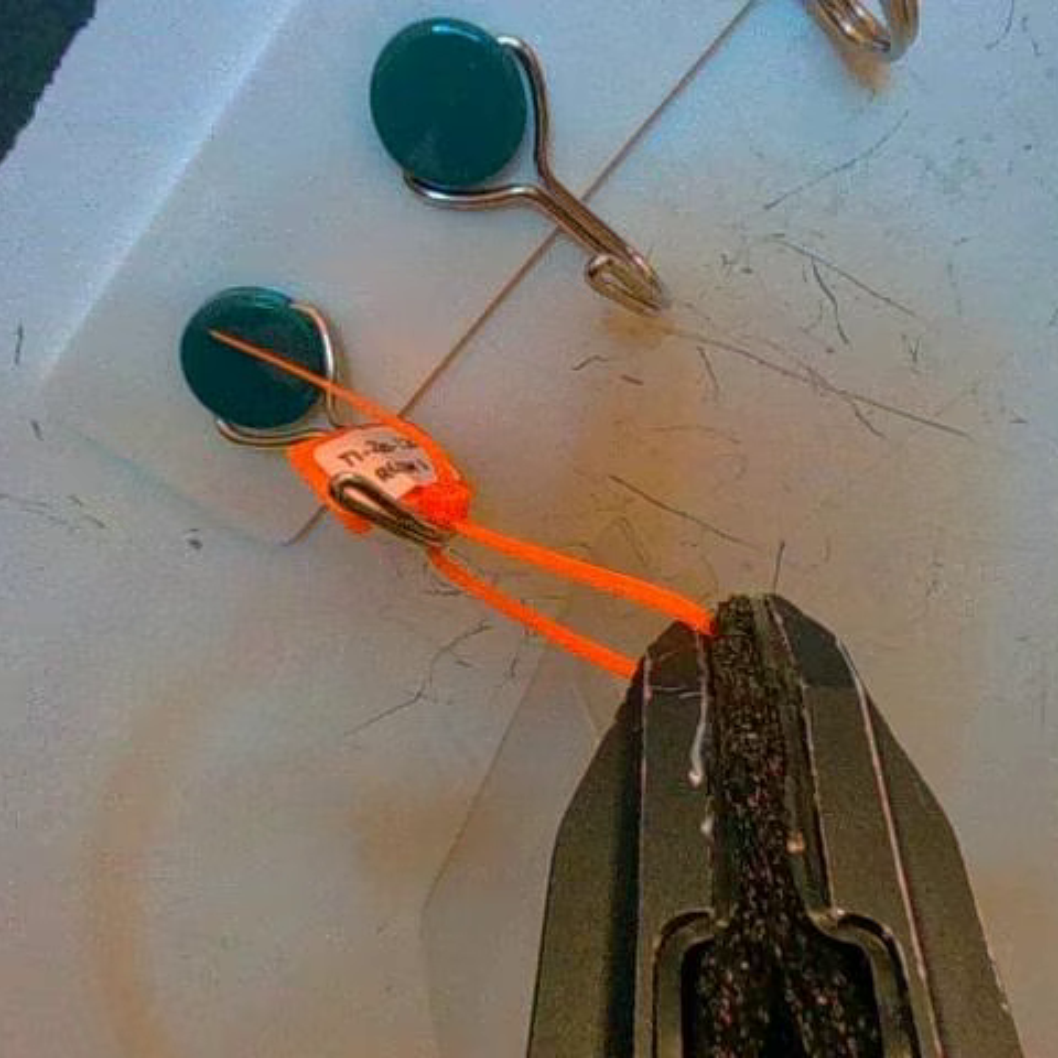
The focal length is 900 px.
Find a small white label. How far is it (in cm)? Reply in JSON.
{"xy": [373, 452], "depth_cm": 11.6}
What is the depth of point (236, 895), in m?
0.15
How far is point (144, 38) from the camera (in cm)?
9.8
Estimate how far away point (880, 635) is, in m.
0.14
